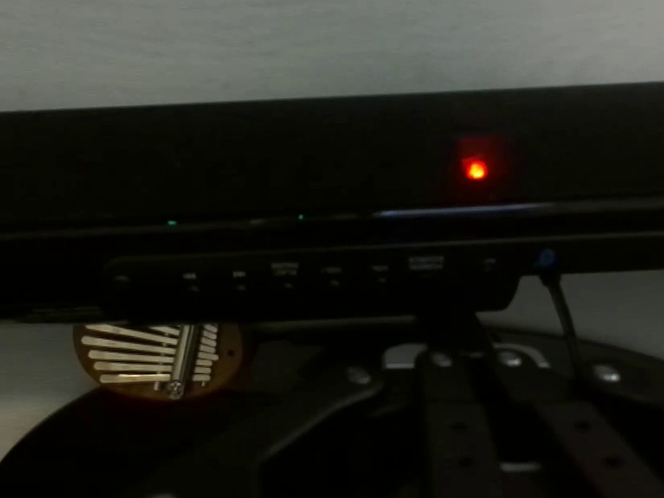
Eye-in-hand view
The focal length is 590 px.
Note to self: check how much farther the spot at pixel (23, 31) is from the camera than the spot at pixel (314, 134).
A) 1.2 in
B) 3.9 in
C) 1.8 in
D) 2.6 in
C

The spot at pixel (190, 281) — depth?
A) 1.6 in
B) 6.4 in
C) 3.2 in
B

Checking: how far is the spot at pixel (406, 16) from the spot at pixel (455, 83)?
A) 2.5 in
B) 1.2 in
B

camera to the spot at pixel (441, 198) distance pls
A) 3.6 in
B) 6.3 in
B

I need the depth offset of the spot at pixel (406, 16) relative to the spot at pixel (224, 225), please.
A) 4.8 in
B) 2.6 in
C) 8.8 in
B

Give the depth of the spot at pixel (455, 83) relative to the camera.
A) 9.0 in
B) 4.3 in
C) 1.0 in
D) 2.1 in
A

